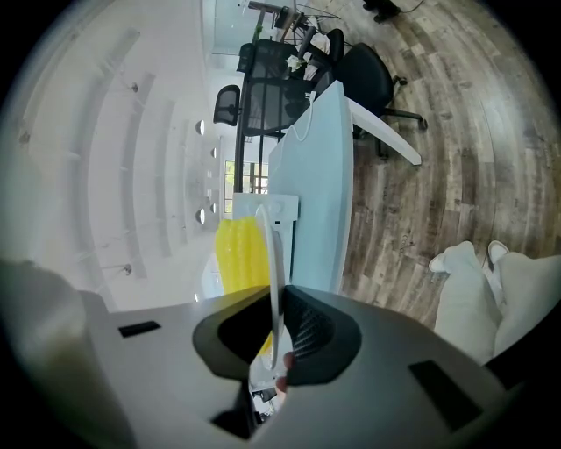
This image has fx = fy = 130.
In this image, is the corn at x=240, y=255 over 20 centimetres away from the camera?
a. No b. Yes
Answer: a.
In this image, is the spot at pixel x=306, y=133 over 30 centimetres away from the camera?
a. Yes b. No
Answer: a.
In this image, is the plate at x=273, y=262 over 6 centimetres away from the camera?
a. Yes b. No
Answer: a.
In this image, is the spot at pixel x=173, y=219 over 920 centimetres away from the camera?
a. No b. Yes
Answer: a.
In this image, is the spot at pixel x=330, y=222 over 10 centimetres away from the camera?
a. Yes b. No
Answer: a.
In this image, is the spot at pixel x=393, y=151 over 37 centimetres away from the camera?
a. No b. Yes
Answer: b.
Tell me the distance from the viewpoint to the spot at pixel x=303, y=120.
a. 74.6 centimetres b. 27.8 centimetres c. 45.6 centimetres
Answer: c.
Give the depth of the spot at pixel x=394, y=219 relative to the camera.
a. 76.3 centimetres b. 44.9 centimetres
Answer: a.
